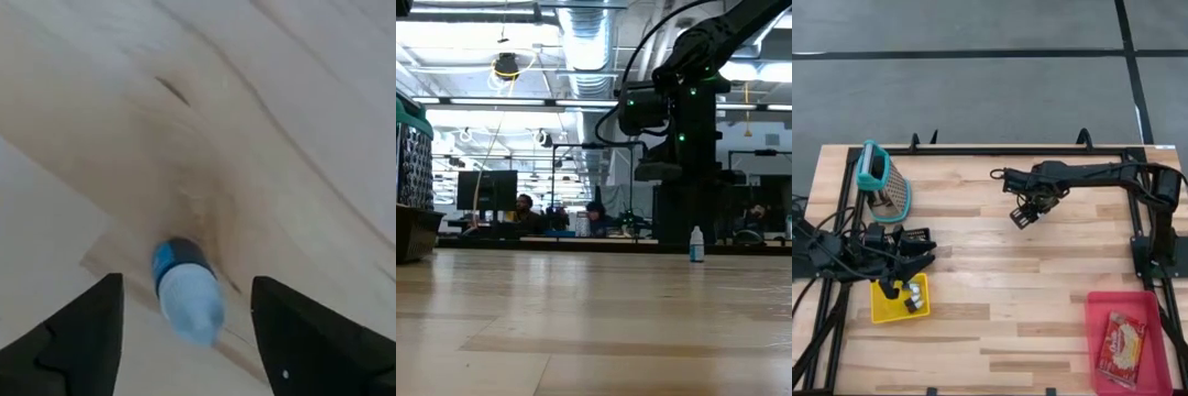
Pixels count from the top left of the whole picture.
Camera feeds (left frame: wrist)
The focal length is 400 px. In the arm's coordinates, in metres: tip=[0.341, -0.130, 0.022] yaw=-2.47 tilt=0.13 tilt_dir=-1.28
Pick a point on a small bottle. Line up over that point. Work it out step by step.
Small bottle: pixel (187, 289)
Where the gripper would land: (190, 291)
Gap right in the picture ≈ -0.001 m
Gap up in the picture ≈ 0.000 m
Picture right, in the arm's axes = (cos(yaw), sin(yaw)) = (cos(-2.47), sin(-2.47)) = (-0.783, -0.622)
Picture up, in the arm's axes = (-sin(yaw), cos(yaw)) = (0.622, -0.783)
Move = gap right * picture right + gap up * picture up = -0.001 * (-0.783, -0.622) + 0.000 * (0.622, -0.783) = (0.001, 0.001) m
Goal = tip + move = (0.341, -0.130) + (0.001, 0.001) = (0.342, -0.129) m
Distance to move = sqrt(0.001^2 + 0.001^2) = 0.001 m
Lined up before the move (within 0.02 m)? 0.001 < 0.02, so yes
